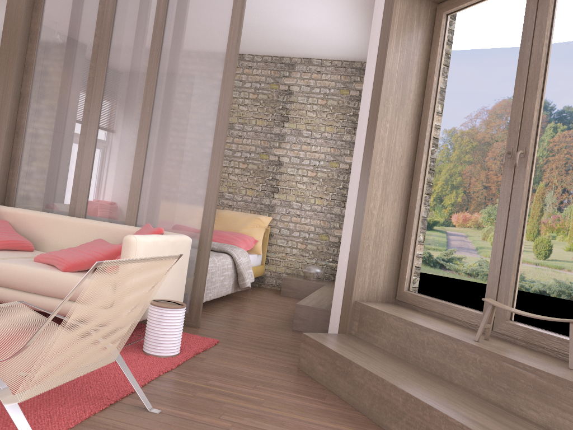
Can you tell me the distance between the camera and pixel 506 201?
9.68ft

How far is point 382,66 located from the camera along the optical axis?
359 centimetres

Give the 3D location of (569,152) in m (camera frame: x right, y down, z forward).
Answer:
(1.52, -0.34, 2.66)

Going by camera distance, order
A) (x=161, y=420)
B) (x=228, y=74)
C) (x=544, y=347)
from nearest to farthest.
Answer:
(x=161, y=420)
(x=544, y=347)
(x=228, y=74)

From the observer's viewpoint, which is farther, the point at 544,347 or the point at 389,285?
the point at 389,285

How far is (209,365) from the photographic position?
3152 mm

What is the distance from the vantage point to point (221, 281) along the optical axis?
512cm

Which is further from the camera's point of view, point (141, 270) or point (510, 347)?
point (510, 347)

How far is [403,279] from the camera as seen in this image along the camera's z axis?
3.66 metres

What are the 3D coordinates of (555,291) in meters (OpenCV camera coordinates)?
(1.43, 0.40, 2.62)

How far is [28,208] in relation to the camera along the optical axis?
4629 mm

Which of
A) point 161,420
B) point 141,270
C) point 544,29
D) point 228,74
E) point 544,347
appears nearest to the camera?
point 141,270

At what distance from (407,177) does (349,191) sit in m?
0.45

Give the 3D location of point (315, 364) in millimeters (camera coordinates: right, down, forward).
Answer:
(188, 960, 3183)

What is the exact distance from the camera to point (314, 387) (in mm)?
3033

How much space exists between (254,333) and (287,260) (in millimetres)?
2725

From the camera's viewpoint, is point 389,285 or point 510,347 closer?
point 510,347

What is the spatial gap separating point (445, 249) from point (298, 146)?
3.82 meters

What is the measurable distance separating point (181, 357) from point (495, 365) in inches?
73.8

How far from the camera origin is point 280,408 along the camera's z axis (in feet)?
8.59

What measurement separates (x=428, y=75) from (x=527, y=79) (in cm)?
88

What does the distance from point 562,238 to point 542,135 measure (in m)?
0.60

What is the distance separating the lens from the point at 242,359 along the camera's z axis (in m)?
3.38
